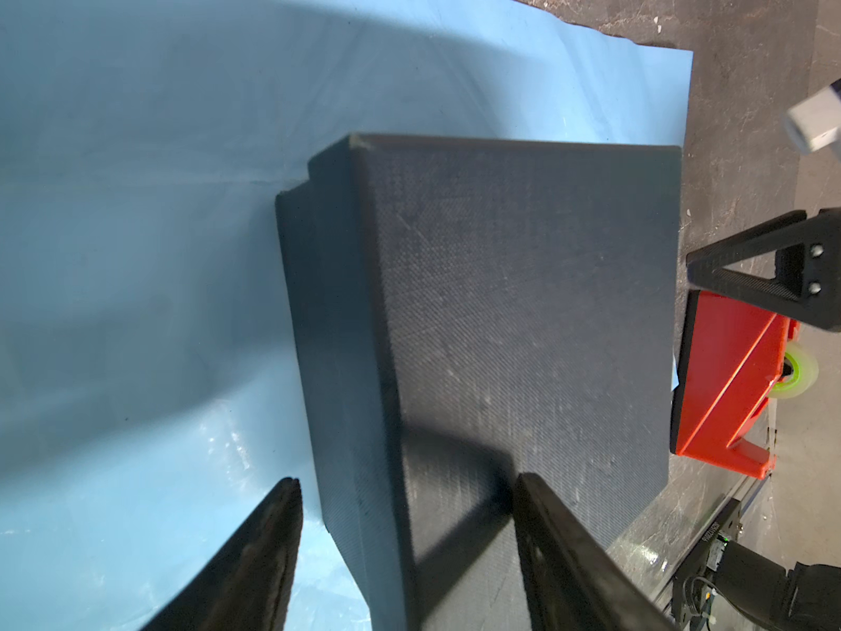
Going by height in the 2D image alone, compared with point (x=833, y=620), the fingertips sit higher.
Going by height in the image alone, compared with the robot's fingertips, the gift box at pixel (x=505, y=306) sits higher.
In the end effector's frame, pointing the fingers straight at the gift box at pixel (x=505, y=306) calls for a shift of 2.4 cm right and 4.8 cm up.
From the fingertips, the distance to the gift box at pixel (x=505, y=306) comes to 5.6 cm.
